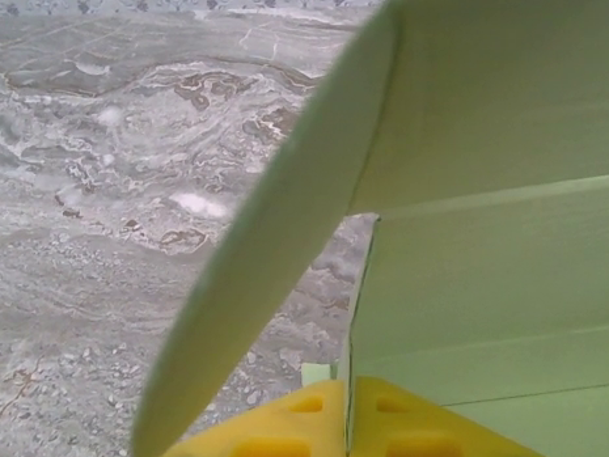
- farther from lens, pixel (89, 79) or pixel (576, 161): pixel (89, 79)
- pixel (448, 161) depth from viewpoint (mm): 65
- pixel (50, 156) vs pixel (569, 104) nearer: pixel (569, 104)
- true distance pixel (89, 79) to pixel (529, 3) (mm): 376
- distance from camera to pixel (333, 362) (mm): 199
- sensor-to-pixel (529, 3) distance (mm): 46
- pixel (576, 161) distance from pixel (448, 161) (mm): 20
